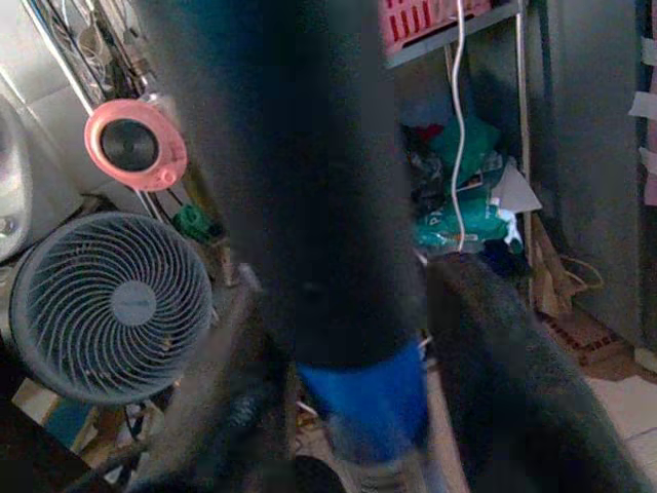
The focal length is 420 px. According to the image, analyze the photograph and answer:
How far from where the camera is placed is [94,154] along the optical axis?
2.232 feet

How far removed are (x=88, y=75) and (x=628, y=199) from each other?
0.990 meters

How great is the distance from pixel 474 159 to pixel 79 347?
0.829 meters

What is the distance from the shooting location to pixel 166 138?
70.6 centimetres

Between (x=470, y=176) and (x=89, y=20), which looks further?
(x=470, y=176)

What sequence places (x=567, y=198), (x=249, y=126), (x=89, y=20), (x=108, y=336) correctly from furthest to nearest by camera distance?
(x=567, y=198) → (x=89, y=20) → (x=108, y=336) → (x=249, y=126)

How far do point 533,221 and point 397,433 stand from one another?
1027 mm

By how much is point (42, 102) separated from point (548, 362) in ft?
4.141

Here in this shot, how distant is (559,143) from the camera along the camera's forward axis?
0.863 meters

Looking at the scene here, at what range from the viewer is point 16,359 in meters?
0.501

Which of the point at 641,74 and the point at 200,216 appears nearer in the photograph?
the point at 641,74

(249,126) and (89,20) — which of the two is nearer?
(249,126)

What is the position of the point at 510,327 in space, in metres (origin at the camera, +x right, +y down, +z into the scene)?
(0.029, 0.014, 0.067)

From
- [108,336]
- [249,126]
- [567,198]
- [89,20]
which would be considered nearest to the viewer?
[249,126]

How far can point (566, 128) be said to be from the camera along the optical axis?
2.707 ft

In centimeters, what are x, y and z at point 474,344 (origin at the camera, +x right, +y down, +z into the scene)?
(2.4, 1.7, 6.7)

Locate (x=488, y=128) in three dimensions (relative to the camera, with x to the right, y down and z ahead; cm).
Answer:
(37.5, -26.5, 97.7)

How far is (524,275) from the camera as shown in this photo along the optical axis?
0.980 m

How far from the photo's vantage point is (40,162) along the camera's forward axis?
87.5 cm

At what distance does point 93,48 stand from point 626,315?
1.209 metres

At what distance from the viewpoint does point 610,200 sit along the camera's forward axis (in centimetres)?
79.4

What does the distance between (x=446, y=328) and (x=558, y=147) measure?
3.095 feet

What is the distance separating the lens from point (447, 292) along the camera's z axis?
79 millimetres
